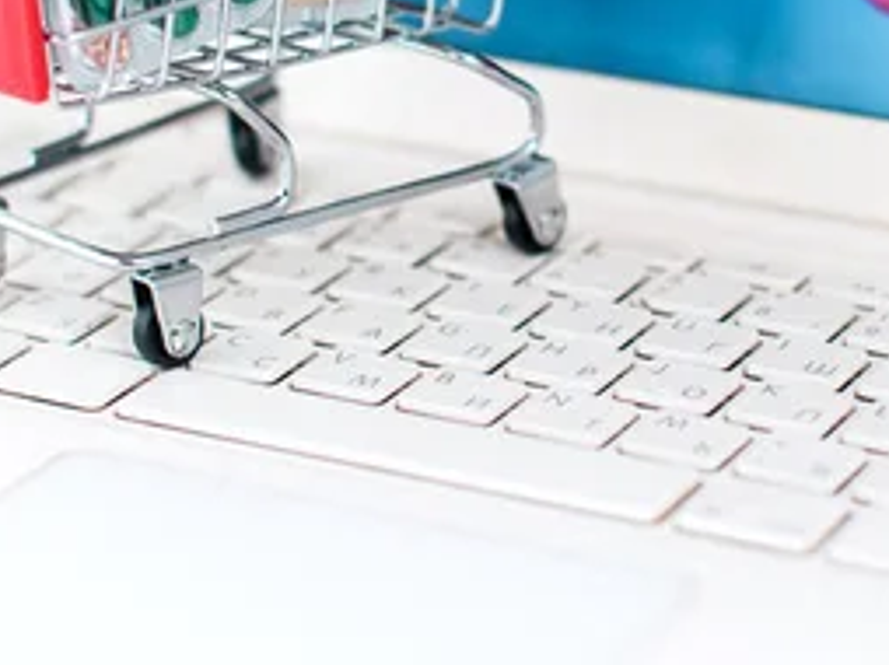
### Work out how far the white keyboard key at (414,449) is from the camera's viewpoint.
59.0 centimetres.

